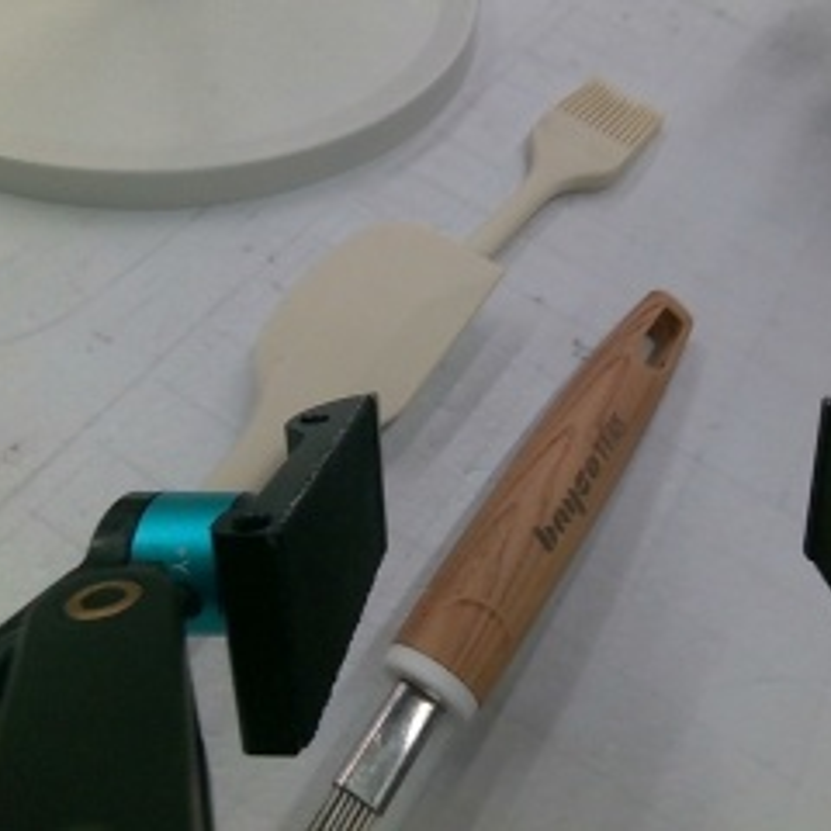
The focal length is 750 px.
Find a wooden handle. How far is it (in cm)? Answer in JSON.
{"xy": [486, 593], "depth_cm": 14.2}
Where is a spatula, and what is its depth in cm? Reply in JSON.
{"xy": [365, 323], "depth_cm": 17.9}
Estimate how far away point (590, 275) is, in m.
0.219
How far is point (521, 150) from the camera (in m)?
0.243
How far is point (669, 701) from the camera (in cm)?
16.1
